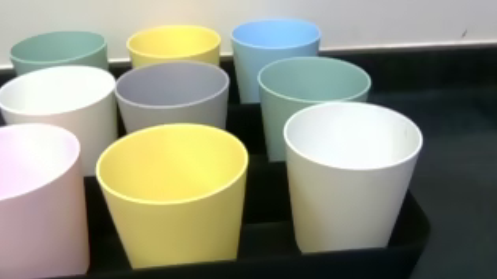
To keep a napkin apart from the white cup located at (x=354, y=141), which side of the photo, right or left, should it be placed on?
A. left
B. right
A.
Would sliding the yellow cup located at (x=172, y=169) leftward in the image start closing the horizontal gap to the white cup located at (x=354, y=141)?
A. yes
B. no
B.
